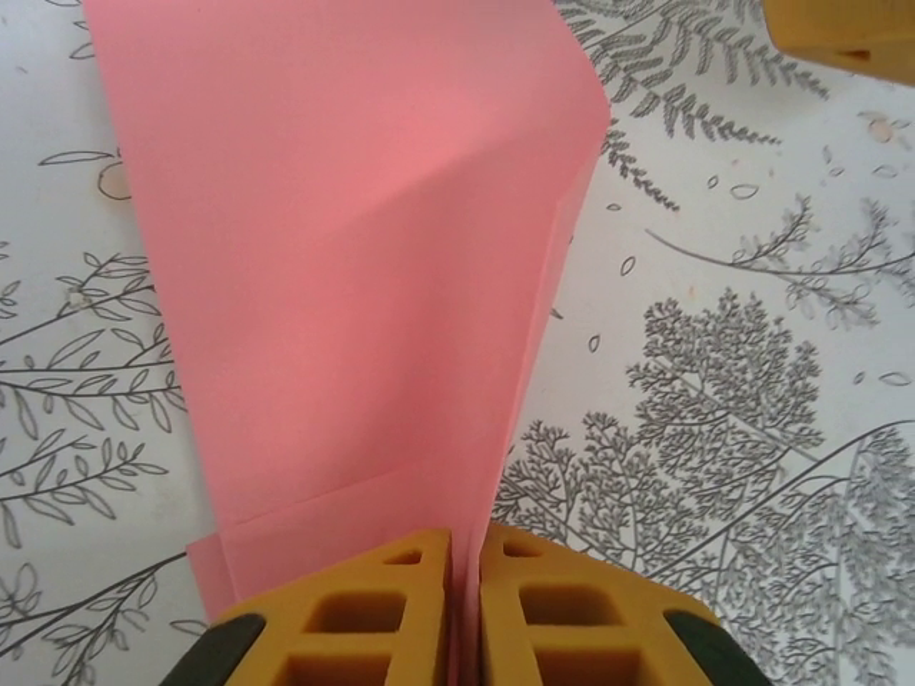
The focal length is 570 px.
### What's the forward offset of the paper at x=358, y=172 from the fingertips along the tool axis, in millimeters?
About 44 mm

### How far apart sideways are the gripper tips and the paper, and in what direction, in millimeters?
Left 21 mm

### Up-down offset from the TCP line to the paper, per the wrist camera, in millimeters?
Up 55 mm

